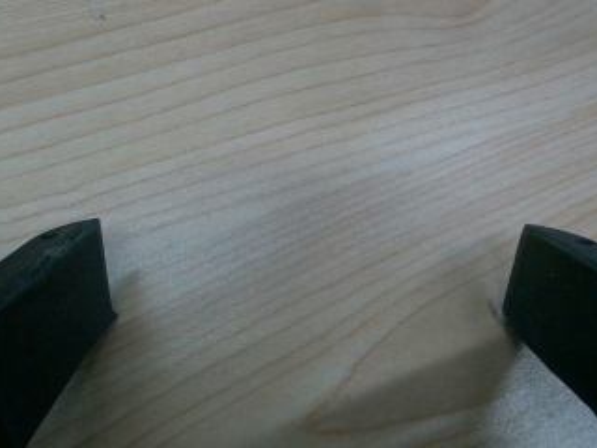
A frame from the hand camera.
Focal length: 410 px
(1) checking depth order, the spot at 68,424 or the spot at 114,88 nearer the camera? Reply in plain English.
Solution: The spot at 68,424, I think.
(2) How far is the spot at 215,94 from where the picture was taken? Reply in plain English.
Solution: It's roughly 12.4 centimeters from the lens.
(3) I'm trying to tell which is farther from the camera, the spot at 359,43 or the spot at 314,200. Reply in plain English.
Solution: My answer is the spot at 359,43.
